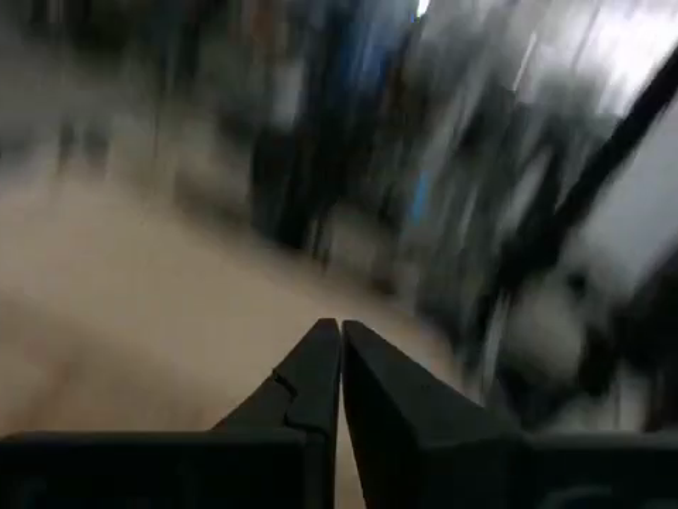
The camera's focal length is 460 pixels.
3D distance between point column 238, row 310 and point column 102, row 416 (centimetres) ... 21.8
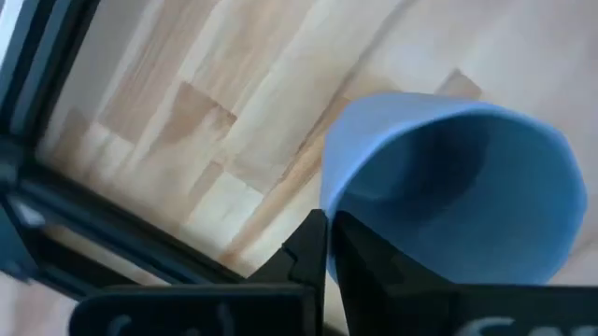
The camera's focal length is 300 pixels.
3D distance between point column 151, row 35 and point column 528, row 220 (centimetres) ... 21.8
